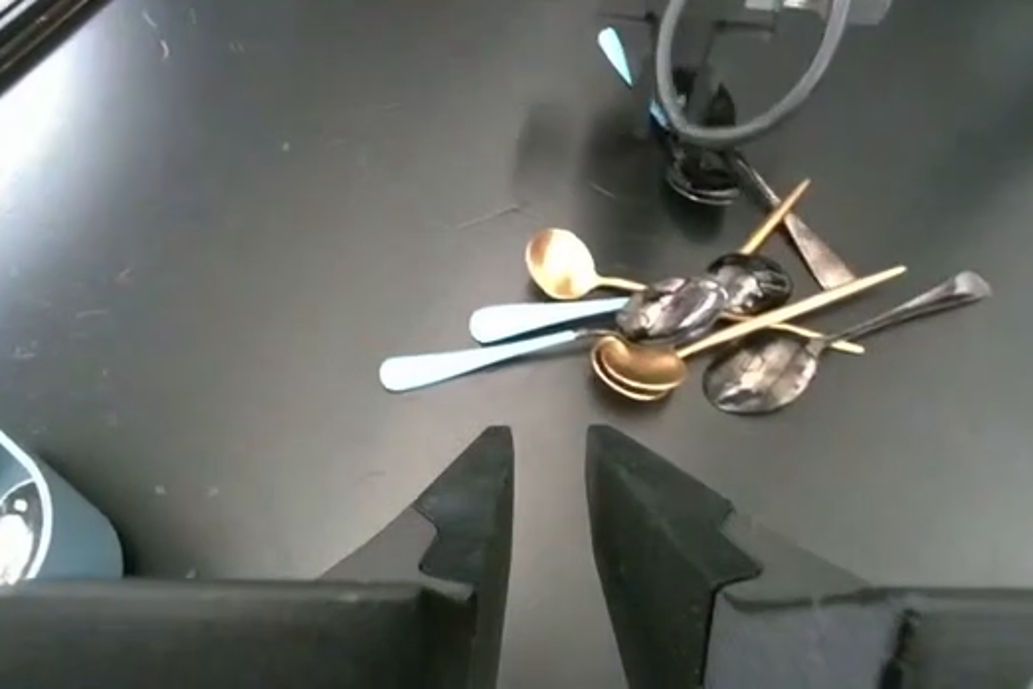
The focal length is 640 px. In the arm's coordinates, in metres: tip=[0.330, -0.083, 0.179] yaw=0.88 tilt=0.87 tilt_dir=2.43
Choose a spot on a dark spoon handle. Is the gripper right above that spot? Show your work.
Dark spoon handle: at (962, 290)
Going straight down, the gripper lands at: (499, 601)
Error right in the picture ≈ 0.245 m
Error up in the picture ≈ 0.152 m
Picture right, in the arm's axes = (cos(yaw), sin(yaw)) = (cos(0.88), sin(0.88)) = (0.637, 0.771)
Picture up, in the arm's axes = (-sin(yaw), cos(yaw)) = (-0.771, 0.637)
Move = error right × picture right + error up × picture up = 0.245 × (0.637, 0.771) + 0.152 × (-0.771, 0.637) = (0.039, 0.286) m
New position = tip + move = (0.330, -0.083) + (0.039, 0.286) = (0.369, 0.203) m
Length of the move = √(0.039² + 0.286²) = 0.289 m
Lined up (within 0.02 m)? 0.289 ≥ 0.02, so no
